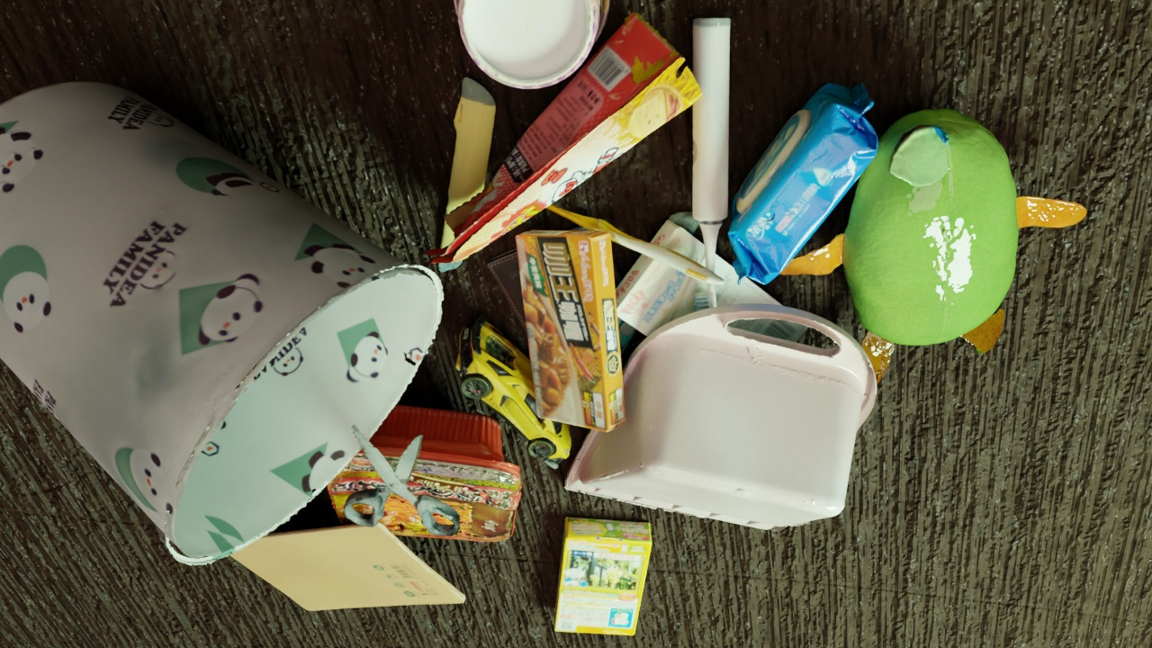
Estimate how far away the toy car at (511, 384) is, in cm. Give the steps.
Endpoints: (458, 344), (571, 446)
True size ≈ 13.0 cm
Apparent size = √((571 - 458)² + (446 - 344)²) = 152 px
Focal length ≈ 830 px
Distance = focal length × true size / apparent size = 830 × 13.0 / 152 = 71.0 cm
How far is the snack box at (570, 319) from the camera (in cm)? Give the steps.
Endpoints: (563, 230), (582, 427)
True size ≈ 15.4 cm
Apparent size = √((582 - 563)² + (427 - 230)²) = 198 px
Distance = focal length × true size / apparent size = 830 × 15.4 / 198 = 64.6 cm
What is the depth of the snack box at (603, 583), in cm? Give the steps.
Endpoints: (603, 519), (603, 634)
True size ≈ 11.9 cm
Apparent size = 634 - 519 = 115 px
Distance = focal length × true size / apparent size = 830 × 11.9 / 115 = 85.9 cm
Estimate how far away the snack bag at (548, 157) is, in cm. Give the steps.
Endpoints: (441, 270), (668, 44)
True size ≈ 21.9 cm
Apparent size = √((668 - 441)² + (270 - 44)²) = 320 px
Distance = focal length × true size / apparent size = 830 × 21.9 / 320 = 56.8 cm
